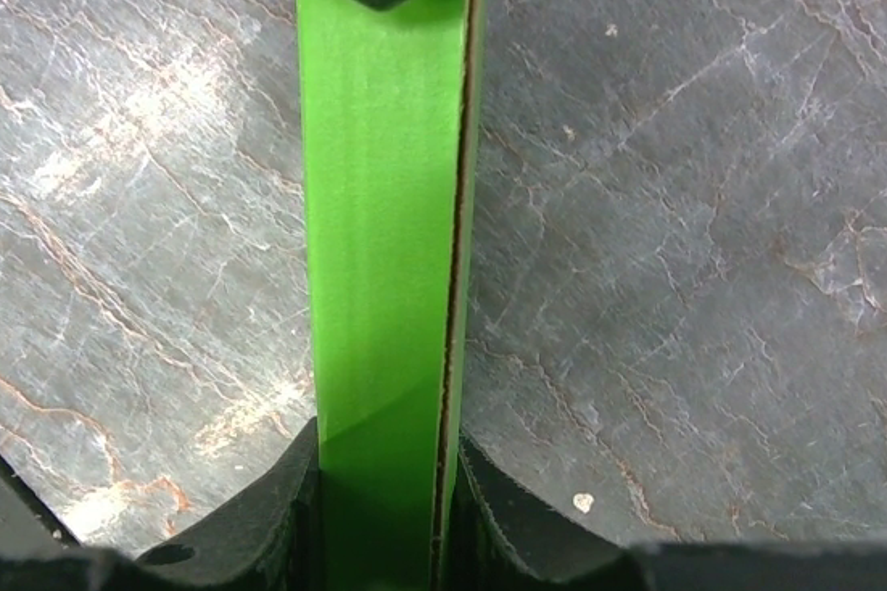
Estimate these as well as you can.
Check whether the long green strip at pixel (x=382, y=73) sits less than 180 mm away from the jaw tips. Write 1 for yes and 0 for no.
1
